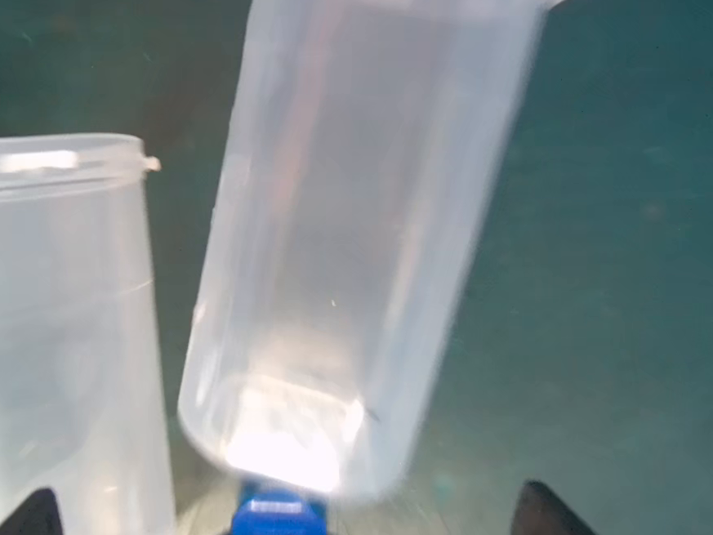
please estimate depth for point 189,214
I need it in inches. 7.9 inches
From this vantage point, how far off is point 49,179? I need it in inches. 5.1 inches
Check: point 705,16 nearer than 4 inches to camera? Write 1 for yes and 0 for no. 0
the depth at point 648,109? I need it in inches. 8.3 inches
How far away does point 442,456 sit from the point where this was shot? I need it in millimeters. 214 millimeters
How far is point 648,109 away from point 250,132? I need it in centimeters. 14.2 centimeters
